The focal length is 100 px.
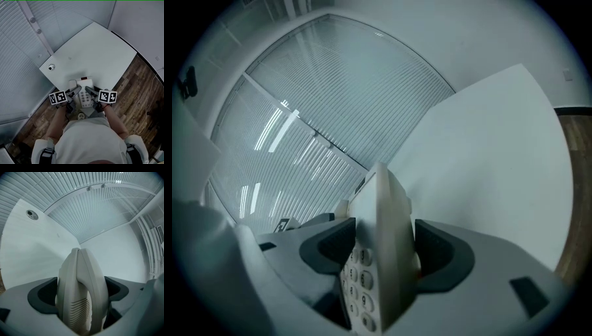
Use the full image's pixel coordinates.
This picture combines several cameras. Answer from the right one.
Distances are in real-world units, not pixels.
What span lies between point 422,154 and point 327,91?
2.142 feet

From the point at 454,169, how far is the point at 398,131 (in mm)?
484

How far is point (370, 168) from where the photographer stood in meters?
0.571

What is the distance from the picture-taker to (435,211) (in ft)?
0.543

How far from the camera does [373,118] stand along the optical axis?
55.8cm

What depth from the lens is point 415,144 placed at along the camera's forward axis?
45.1cm

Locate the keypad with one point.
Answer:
(359,276)

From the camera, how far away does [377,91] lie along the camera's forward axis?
553 mm

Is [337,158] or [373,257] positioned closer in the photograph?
[373,257]

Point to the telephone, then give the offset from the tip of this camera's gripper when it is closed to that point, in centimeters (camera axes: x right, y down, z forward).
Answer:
(382, 216), offset (0.6, -1.6, -3.4)

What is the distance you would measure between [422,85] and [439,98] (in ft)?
0.654

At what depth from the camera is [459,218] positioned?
0.119m

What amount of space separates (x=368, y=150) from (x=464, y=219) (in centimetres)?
52.7

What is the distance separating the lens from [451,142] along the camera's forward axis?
0.788ft

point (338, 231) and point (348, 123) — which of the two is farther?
point (348, 123)

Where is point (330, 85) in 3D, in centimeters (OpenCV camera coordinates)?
(-32.7, -52.1, 47.4)

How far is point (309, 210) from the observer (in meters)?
0.493

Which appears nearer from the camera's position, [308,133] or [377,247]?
[377,247]

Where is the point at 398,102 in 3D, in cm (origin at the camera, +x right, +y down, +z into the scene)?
(10.5, -44.8, 59.2)
